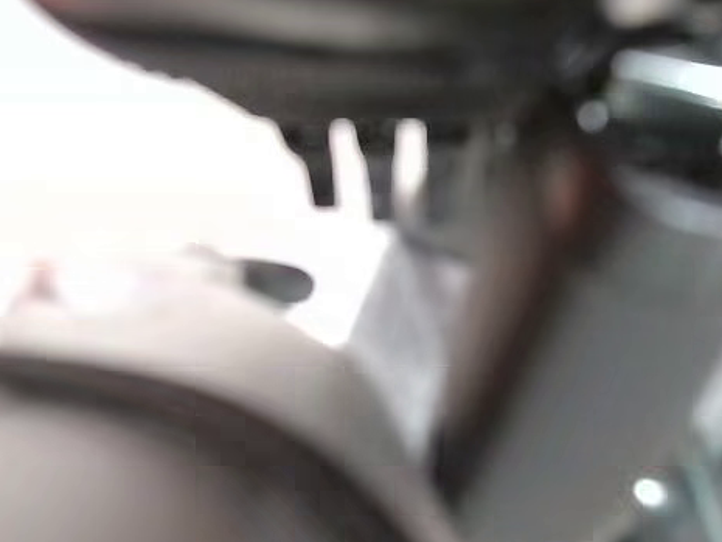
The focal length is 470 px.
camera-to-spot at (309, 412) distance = 6.7 cm.
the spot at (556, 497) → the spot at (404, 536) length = 3.1 cm.
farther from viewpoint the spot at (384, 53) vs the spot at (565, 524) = The spot at (565, 524).
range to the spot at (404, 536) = 6.1 cm.
